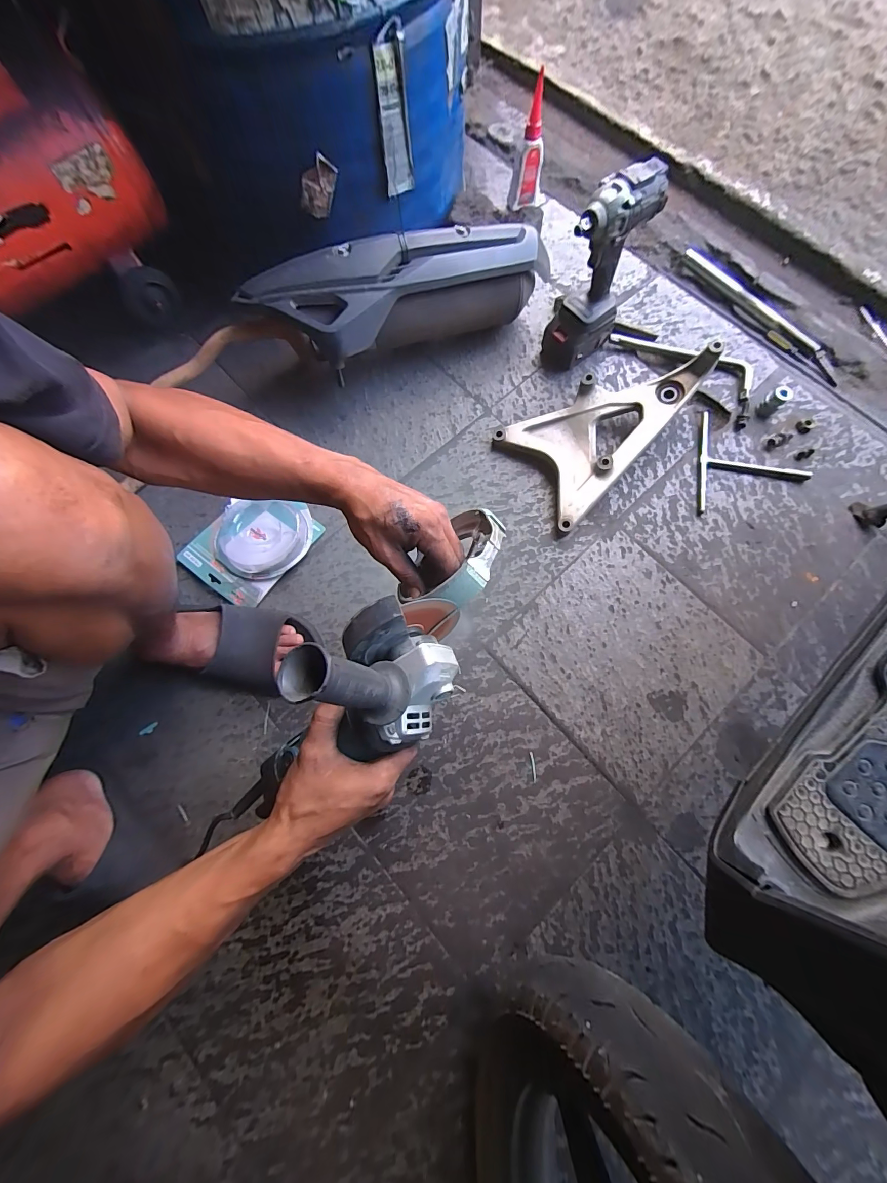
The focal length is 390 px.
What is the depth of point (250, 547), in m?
0.61
